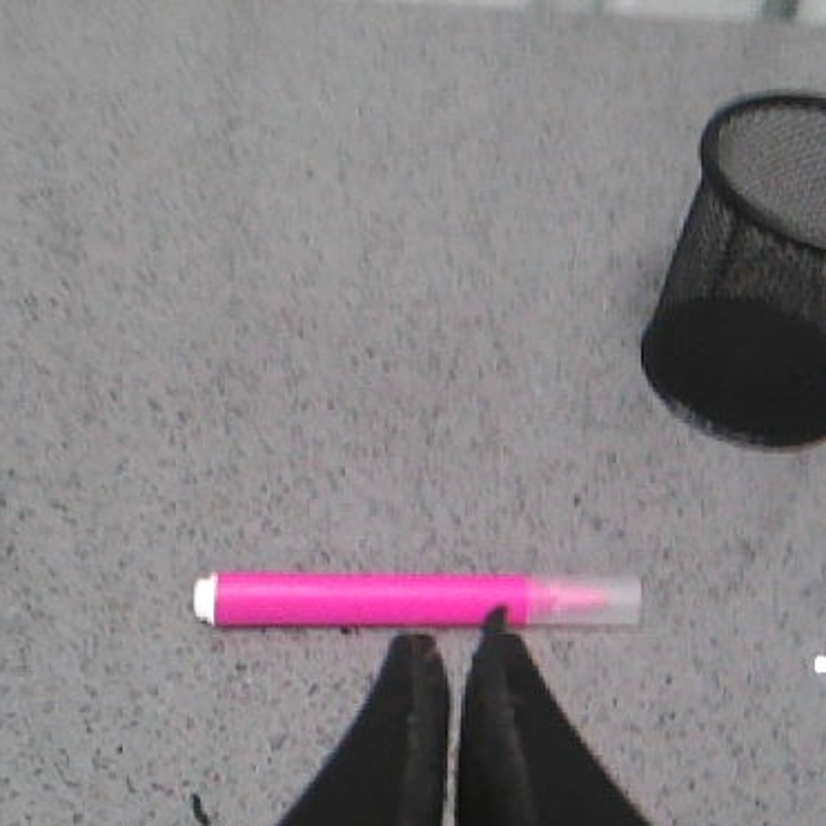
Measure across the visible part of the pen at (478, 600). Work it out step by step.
Actual size ≈ 13.4 cm
Opposite edges: (194, 600), (640, 600)
Size in the image = 640 - 194 = 446 px
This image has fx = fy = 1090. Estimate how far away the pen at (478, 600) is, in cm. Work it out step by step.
Distance = focal length × actual size / size in the image = 1090 × 13.4 / 446 = 32.7 cm
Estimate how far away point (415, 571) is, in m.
0.348
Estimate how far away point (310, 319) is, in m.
0.419
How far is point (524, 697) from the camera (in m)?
0.096
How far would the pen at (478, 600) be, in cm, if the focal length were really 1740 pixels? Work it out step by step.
Distance = focal length × actual size / size in the image = 1740 × 13.4 / 446 = 52.3 cm
